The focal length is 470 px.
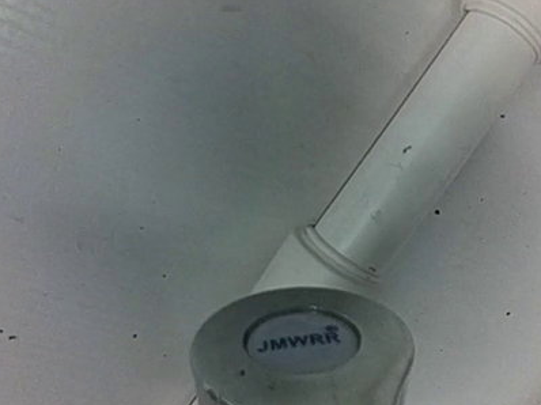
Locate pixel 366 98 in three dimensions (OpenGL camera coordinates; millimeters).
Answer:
(29, 32, -138)

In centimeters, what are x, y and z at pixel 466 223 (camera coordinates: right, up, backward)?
(8.4, -0.9, -18.8)

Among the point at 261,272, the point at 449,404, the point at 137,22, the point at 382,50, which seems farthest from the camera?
the point at 449,404

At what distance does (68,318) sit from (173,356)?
1.63 inches

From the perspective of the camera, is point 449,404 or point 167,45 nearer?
point 167,45

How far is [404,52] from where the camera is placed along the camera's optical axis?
135 millimetres

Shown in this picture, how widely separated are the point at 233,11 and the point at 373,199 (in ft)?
0.221

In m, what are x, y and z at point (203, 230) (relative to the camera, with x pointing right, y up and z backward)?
(-0.020, -0.008, -0.138)

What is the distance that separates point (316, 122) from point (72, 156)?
0.069 m

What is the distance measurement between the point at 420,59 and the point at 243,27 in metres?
0.060

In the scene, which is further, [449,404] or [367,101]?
[449,404]

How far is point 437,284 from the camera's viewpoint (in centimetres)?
20.0

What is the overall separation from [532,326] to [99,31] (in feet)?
1.008

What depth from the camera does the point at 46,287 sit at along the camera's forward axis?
12.5cm

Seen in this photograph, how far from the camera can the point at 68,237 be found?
12.1cm

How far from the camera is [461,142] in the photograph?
13.2cm

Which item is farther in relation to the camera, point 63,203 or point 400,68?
point 400,68

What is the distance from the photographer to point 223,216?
0.453 ft

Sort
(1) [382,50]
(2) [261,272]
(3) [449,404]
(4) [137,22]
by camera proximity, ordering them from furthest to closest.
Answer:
1. (3) [449,404]
2. (2) [261,272]
3. (1) [382,50]
4. (4) [137,22]

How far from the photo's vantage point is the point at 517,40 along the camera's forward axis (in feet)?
0.383

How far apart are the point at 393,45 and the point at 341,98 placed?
2.3 cm

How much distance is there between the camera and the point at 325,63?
0.127 m

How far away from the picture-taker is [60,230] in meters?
0.120
